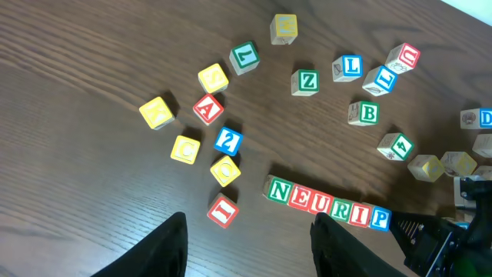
the blue-lettered cube at (347, 66) camera depth (cm)	35.0
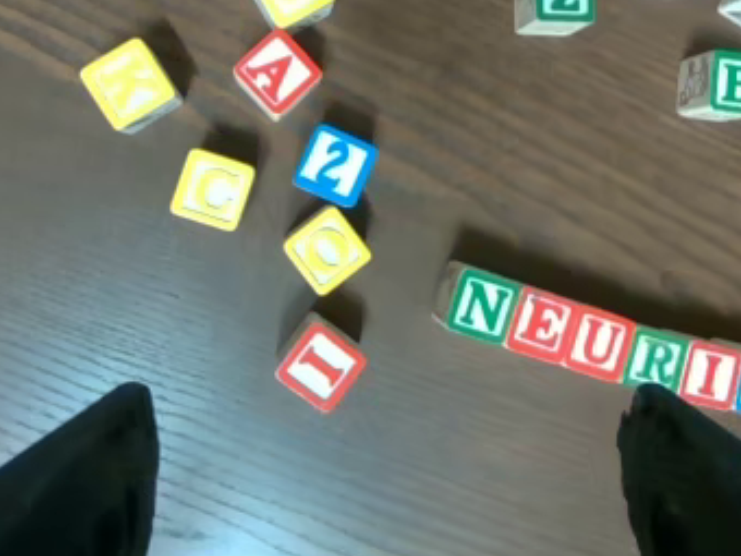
the yellow block at (216, 177) camera depth (cm)	30.9
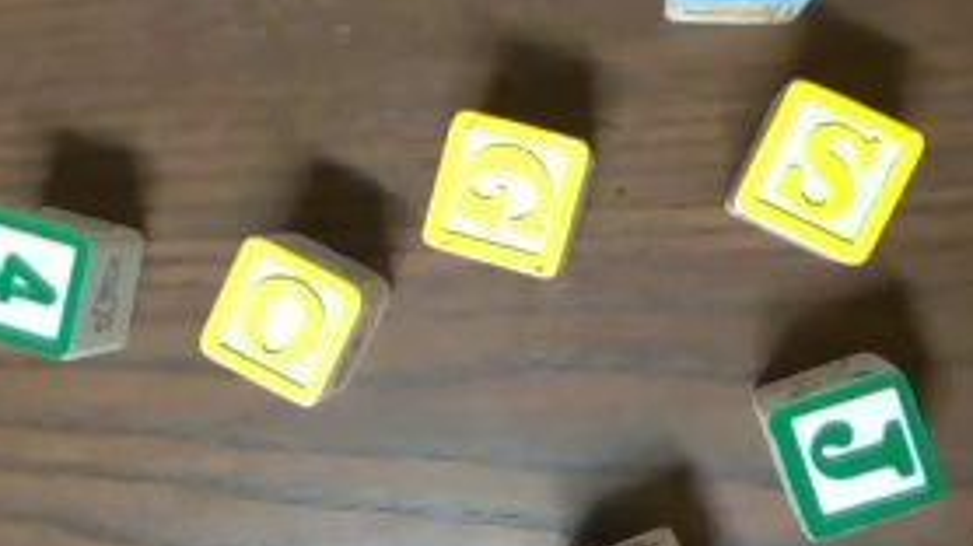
the yellow cube at (516, 169) camera depth (cm)	24.2
